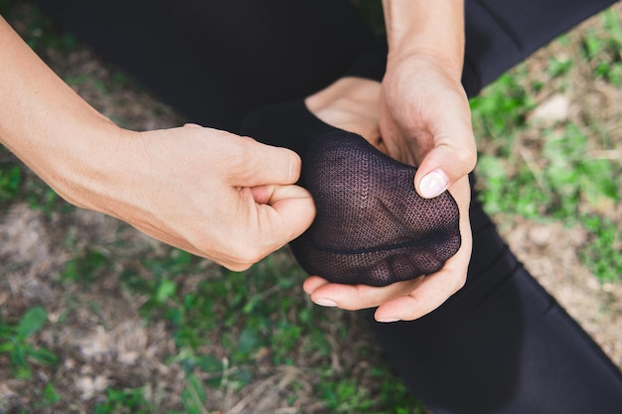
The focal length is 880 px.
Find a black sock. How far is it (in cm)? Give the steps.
Position in the image: (361, 205)
Edge pixels: (263, 109), (432, 272)
Apparent span = sqrt((432 - 263)**2 + (272 - 109)**2) = 235 px
Physical span ~ 13.5 cm
Distance = focal length * physical span / apparent span = 880 * 13.5 / 235 = 50.6 cm
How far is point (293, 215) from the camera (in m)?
0.512
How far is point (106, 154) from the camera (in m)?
0.476
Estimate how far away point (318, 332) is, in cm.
66.2
